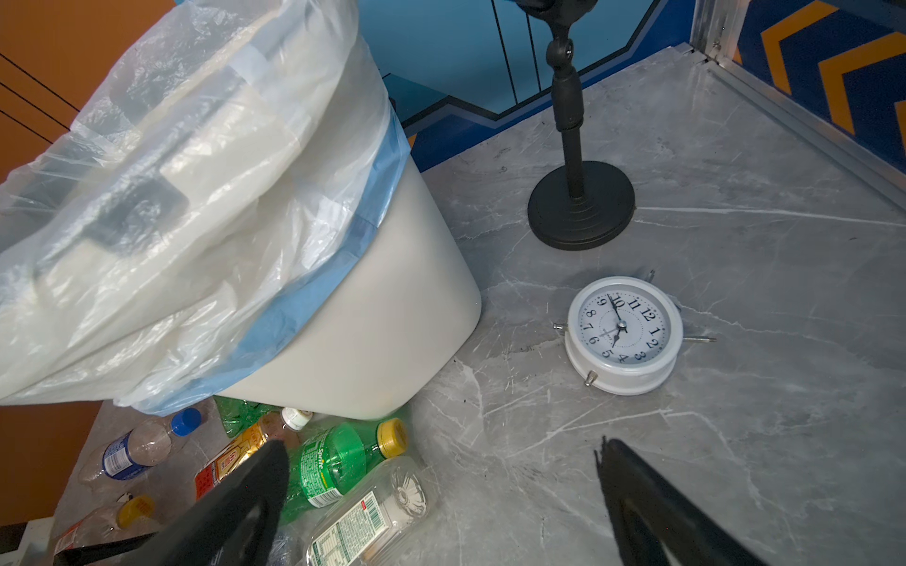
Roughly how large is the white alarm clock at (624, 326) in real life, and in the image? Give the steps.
True span: about 9.1 cm
Edge pixels: (604, 390), (640, 280)
Apparent span = sqrt((640 - 604)^2 + (390 - 280)^2) = 116 px
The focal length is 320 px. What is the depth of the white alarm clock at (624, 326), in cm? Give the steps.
Depth = focal length * true span / apparent span = 320 * 9.1 / 116 = 25.1 cm
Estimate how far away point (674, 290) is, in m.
0.293
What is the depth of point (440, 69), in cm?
44.1
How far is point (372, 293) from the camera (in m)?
0.216
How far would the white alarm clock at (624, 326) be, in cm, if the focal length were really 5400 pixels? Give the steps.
Depth = focal length * true span / apparent span = 5400 * 9.1 / 116 = 423.6 cm
